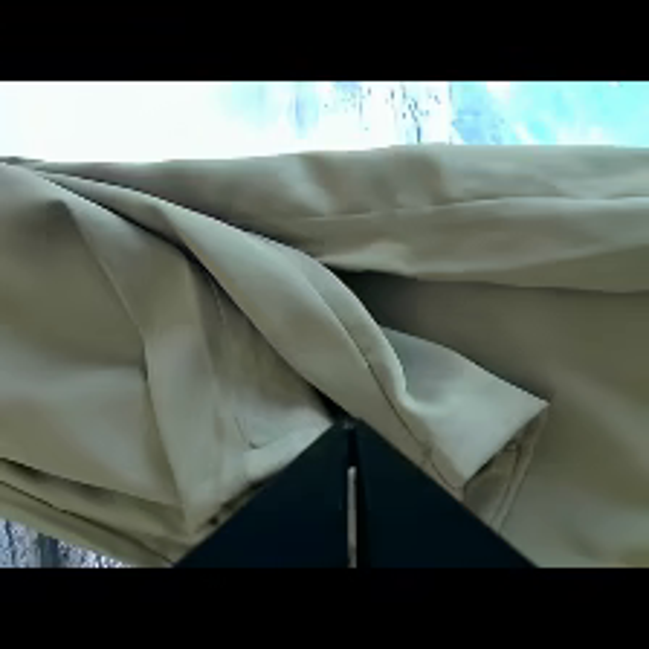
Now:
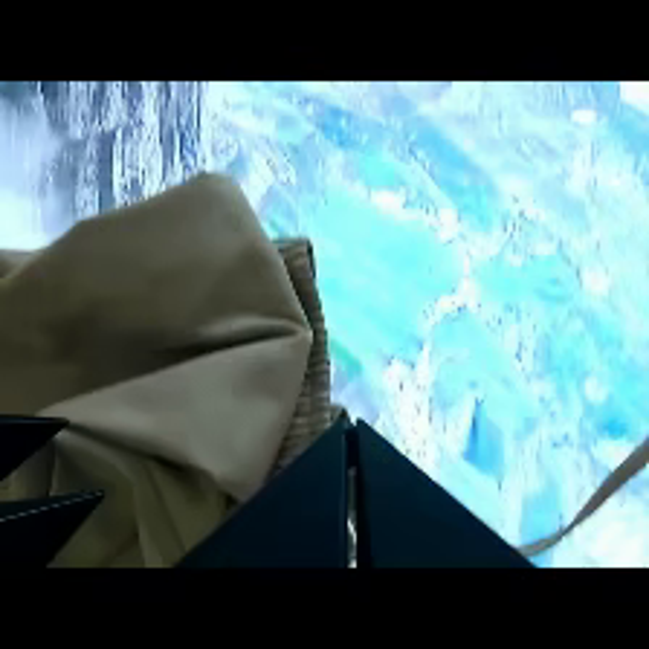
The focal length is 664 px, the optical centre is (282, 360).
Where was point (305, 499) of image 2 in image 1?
on the gripper
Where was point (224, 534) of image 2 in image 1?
on the gripper
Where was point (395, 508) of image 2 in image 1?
on the gripper
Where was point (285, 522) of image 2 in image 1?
on the gripper
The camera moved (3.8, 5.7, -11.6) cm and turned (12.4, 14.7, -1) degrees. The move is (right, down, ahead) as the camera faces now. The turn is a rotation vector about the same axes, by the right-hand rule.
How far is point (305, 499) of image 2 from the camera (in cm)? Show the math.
In image 1: it moves with the camera, so can't triangulate
Estimated depth ≈ 11.9 cm
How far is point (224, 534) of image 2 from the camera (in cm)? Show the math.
In image 1: it moves with the camera, so can't triangulate
Estimated depth ≈ 10.7 cm
